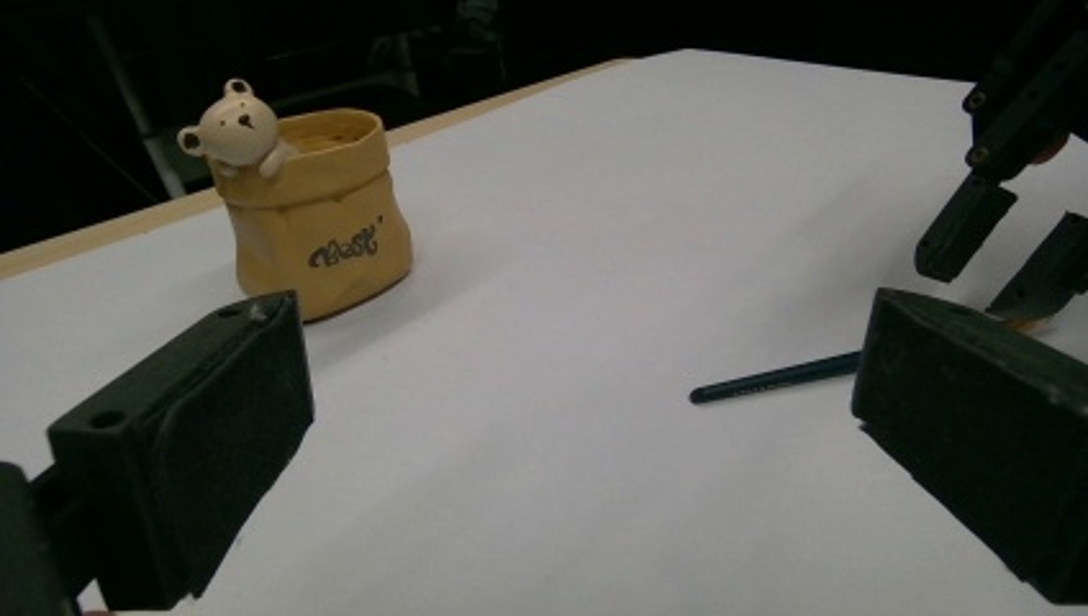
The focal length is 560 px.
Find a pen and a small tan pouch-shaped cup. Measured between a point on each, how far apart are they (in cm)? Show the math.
Pen: pixel (832, 365), depth ≈ 21.4 cm
Small tan pouch-shaped cup: pixel (322, 237), depth ≈ 24.4 cm
Gap in the image plane ≈ 21.5 cm
Depth gap = 24.4 - 21.4 = 3.0 cm
Straight-line distance = √(gap in the image plane² + depth gap²) = √(21.5² + 3.0²) = 21.7 cm
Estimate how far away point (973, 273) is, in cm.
26.3
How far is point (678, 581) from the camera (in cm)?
15.4
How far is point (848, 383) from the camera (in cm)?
21.1
